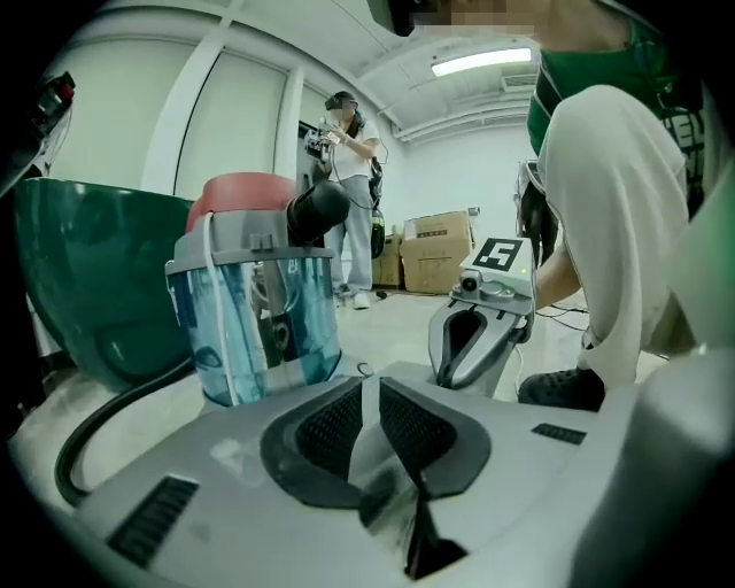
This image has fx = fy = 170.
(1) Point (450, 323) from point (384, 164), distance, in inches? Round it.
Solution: 109in
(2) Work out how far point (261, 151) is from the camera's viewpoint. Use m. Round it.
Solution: 1.08m
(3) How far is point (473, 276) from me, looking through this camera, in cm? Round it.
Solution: 19cm
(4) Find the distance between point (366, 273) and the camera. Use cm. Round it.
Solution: 116cm
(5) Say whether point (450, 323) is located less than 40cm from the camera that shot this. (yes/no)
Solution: yes
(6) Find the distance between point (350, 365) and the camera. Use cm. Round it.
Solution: 32cm
